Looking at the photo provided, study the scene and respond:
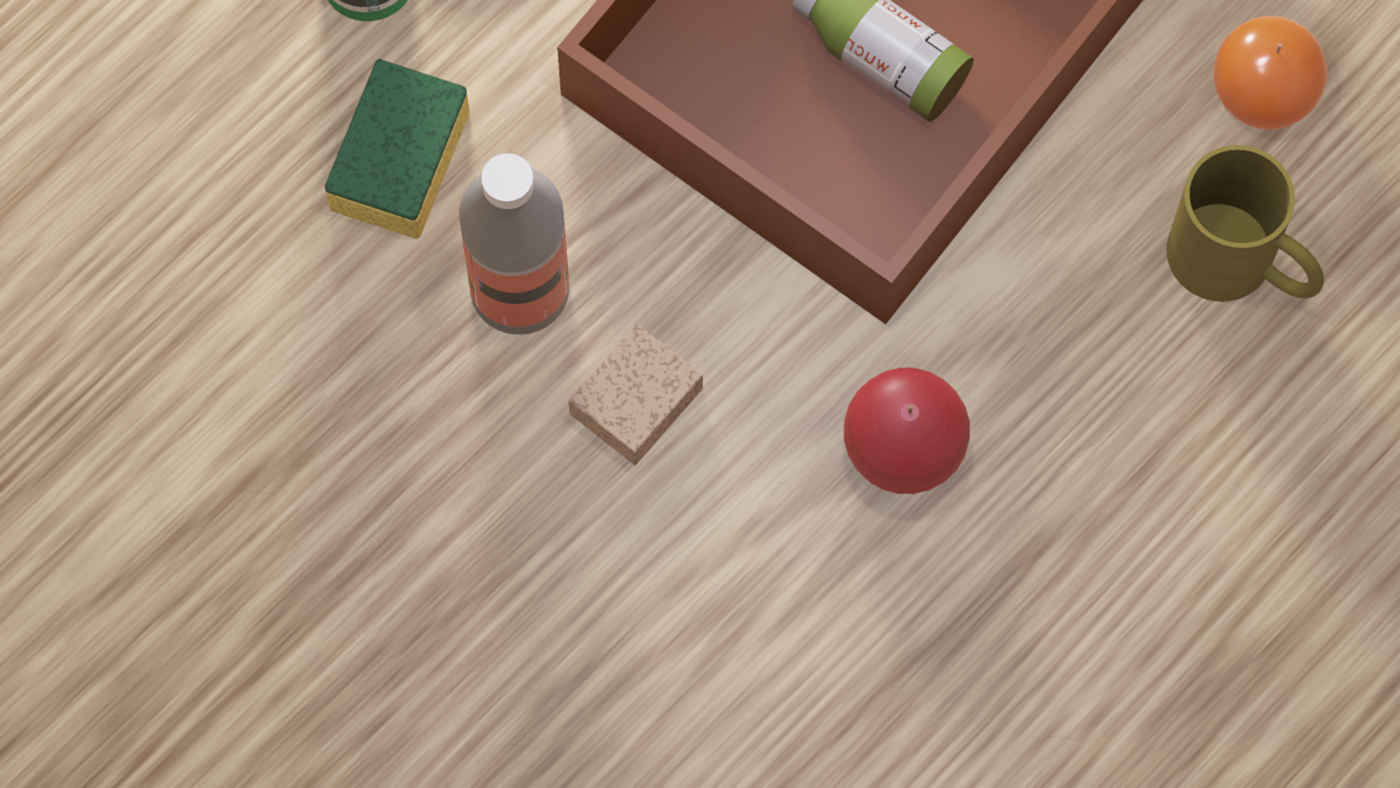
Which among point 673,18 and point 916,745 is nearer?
point 916,745

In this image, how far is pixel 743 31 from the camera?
2520 millimetres

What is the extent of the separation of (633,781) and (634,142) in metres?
0.416

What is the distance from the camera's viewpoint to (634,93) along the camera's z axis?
2427 mm

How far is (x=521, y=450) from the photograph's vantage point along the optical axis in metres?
2.429

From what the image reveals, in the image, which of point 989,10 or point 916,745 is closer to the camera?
point 916,745

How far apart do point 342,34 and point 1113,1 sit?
49.7 cm

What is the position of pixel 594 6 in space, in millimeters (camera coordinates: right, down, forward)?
(-66, -243, 2446)

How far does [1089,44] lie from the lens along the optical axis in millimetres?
2463

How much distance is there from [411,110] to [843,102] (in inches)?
10.94

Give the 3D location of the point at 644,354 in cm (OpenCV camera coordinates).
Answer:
(-3.5, -2.5, 242.1)

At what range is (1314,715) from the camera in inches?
93.54

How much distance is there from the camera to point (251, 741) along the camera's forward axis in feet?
7.769

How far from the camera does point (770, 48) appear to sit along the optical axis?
2516 mm

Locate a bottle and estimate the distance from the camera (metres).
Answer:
(515, 246), 2.324 metres

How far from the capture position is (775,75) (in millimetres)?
2510

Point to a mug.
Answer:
(1237, 228)

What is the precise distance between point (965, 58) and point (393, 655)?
522mm
